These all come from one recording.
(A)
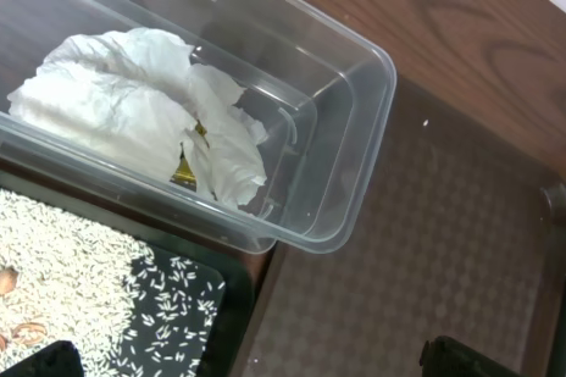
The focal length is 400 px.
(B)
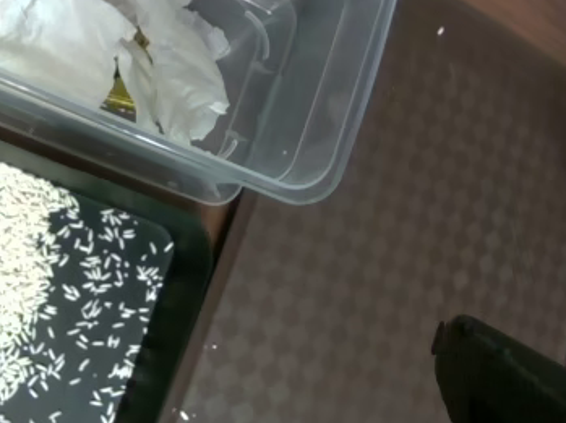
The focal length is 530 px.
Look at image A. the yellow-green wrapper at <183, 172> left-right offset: 1.6 inches left
